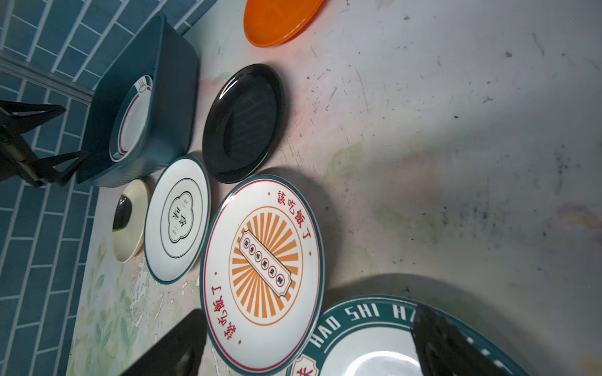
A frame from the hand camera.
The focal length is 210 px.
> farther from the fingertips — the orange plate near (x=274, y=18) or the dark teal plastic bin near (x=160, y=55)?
the dark teal plastic bin
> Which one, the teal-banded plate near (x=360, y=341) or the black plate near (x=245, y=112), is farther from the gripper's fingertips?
the black plate
